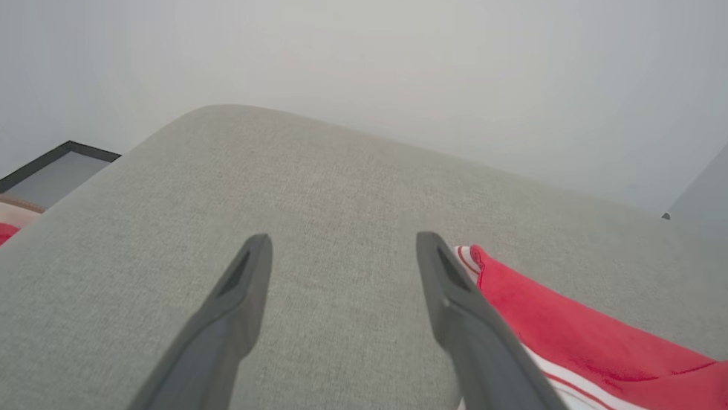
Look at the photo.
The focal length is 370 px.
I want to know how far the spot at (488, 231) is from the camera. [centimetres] 36.2
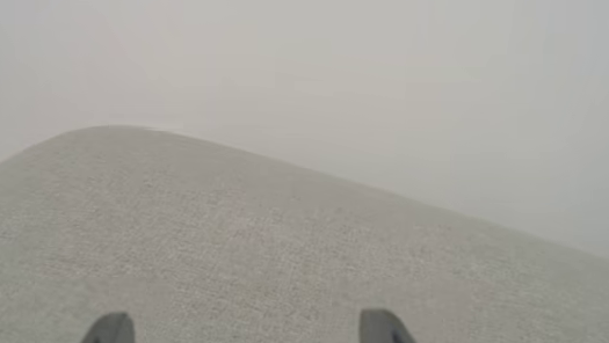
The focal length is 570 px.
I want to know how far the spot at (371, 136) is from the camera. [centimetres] 69.8
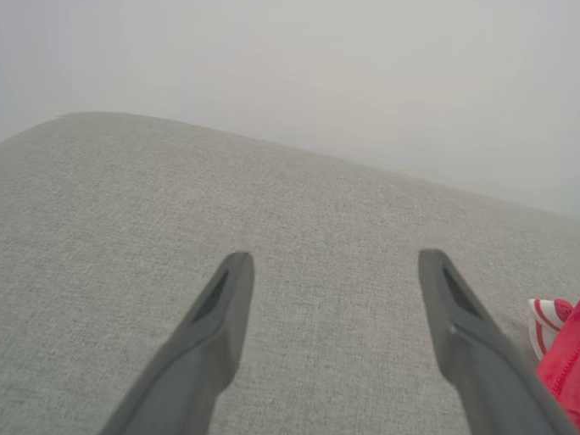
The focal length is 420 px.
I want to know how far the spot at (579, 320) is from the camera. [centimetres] 21.1
